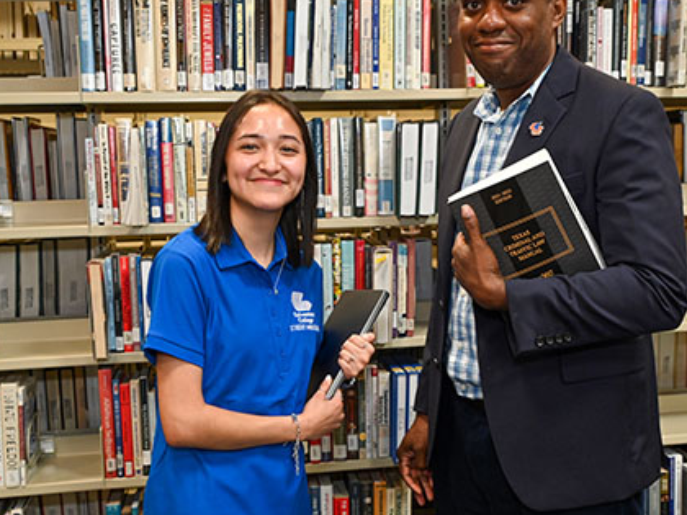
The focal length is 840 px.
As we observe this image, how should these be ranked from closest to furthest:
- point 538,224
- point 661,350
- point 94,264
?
point 538,224
point 94,264
point 661,350

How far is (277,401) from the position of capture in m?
1.69

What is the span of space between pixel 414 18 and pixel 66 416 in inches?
64.4

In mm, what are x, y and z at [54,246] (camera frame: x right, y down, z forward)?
(-870, -34, 2611)

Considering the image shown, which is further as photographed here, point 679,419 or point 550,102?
point 679,419

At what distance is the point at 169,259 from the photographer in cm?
158

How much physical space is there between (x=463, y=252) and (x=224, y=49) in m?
1.14

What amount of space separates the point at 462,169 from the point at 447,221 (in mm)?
117

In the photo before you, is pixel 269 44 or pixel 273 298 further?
pixel 269 44

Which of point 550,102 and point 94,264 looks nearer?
point 550,102

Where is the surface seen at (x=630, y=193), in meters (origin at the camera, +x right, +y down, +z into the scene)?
(0.51, -0.11, 1.47)

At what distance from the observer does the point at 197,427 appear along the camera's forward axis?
61.9 inches

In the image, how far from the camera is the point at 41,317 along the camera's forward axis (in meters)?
2.59

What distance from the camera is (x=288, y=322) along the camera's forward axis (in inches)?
67.4

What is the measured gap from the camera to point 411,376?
2449 mm

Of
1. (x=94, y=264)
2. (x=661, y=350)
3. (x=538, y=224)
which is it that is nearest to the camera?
(x=538, y=224)

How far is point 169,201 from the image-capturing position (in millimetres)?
2344

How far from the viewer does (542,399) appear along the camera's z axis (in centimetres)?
156

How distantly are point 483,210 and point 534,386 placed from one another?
13.7 inches

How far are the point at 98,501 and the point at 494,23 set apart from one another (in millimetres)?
1960

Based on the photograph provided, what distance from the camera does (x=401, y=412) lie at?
8.08 ft

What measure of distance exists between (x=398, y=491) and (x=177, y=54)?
4.61 ft

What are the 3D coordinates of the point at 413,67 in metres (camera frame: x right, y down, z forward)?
(0.20, -0.55, 2.43)
